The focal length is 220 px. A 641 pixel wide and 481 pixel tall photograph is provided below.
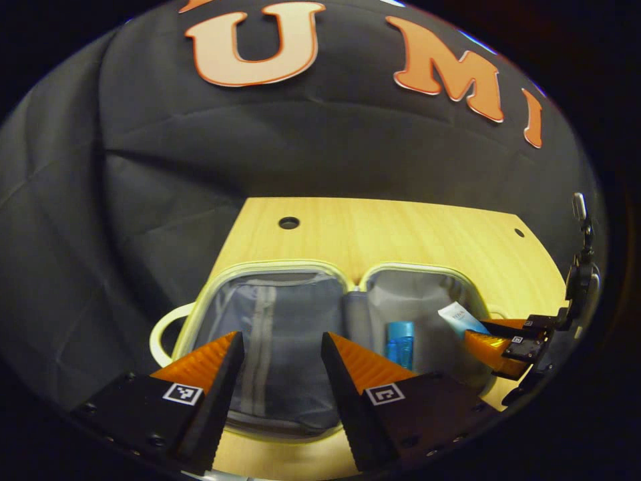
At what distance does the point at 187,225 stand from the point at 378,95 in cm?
73.0

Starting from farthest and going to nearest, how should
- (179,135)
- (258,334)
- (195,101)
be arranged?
(179,135) > (195,101) > (258,334)

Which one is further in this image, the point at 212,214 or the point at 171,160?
the point at 212,214

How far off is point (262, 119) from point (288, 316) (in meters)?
0.500

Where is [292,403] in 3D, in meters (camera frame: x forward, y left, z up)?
(0.193, 0.022, -0.233)

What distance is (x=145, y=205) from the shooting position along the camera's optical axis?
0.502 metres

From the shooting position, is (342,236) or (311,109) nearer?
(311,109)

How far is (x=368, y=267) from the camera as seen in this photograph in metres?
0.467

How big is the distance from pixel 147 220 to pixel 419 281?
0.789 meters

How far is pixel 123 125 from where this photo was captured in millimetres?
316

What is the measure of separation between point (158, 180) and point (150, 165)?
0.204 ft

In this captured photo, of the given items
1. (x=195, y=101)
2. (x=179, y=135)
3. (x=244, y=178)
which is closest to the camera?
(x=195, y=101)

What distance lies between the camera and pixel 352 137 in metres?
0.498

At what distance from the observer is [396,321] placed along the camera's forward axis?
349 millimetres

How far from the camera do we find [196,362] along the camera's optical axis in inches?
3.21

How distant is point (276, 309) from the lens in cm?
31.9

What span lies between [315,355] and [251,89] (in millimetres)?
610

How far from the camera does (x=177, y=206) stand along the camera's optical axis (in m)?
0.578

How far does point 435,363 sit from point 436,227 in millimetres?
472

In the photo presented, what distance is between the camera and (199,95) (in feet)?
1.130

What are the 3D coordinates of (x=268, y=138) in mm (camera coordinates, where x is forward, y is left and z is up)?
(484, 123, 301)

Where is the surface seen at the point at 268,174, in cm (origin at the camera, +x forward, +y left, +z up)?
(58.1, 14.5, 22.1)

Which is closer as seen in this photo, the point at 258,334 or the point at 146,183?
the point at 258,334
